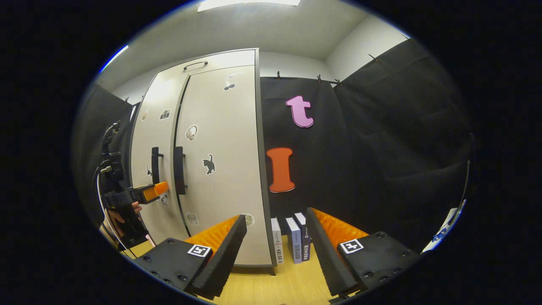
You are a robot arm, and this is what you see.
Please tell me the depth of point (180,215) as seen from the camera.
29.3 cm

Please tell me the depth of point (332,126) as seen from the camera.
92.0 cm

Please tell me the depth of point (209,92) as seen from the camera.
35.3 cm

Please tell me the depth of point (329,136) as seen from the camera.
90.6 cm

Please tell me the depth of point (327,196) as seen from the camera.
85.9 cm

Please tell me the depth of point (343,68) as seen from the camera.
131.3 cm

